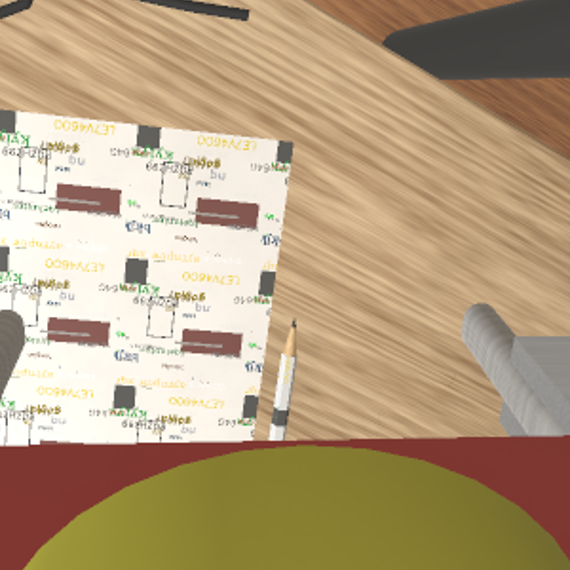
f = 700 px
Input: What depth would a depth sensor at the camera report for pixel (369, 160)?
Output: About 17.3 inches
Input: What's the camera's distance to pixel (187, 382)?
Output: About 18.1 inches
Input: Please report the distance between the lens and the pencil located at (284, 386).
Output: About 18.2 inches
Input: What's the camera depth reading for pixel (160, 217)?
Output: About 16.8 inches
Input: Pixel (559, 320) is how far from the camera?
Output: About 19.3 inches
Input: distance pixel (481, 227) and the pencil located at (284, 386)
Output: About 6.5 inches
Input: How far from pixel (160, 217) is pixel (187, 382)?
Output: About 4.4 inches
